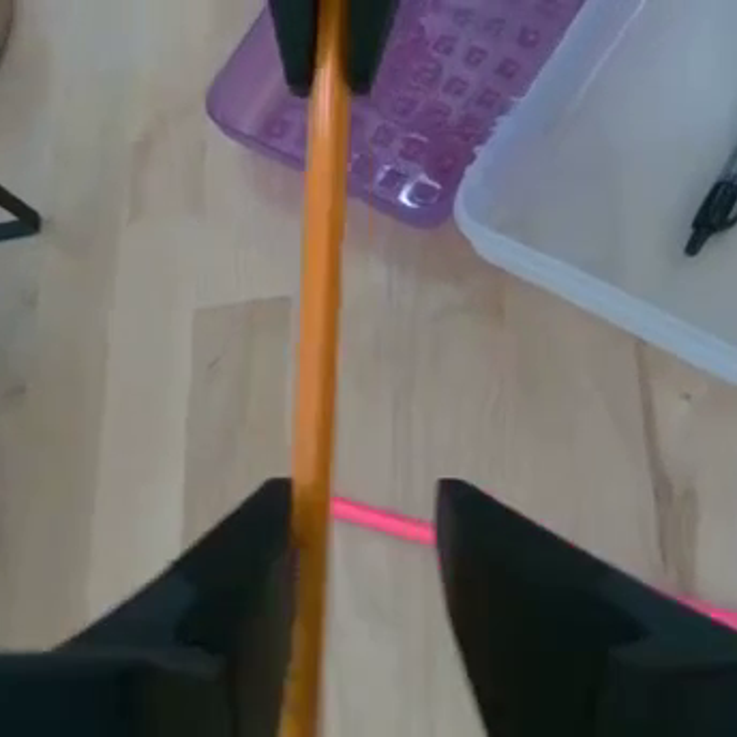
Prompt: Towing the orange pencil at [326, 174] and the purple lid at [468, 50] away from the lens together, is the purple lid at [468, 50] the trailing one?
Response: No

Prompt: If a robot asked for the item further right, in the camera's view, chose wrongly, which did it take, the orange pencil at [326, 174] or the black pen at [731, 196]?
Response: The orange pencil

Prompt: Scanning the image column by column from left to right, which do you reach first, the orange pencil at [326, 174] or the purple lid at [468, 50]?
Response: The orange pencil

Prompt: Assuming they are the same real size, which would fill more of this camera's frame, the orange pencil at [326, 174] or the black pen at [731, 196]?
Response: The orange pencil

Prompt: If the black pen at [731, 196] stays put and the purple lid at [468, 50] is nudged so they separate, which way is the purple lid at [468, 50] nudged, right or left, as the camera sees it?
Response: Left

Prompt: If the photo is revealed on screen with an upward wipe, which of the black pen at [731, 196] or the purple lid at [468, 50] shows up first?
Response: The black pen

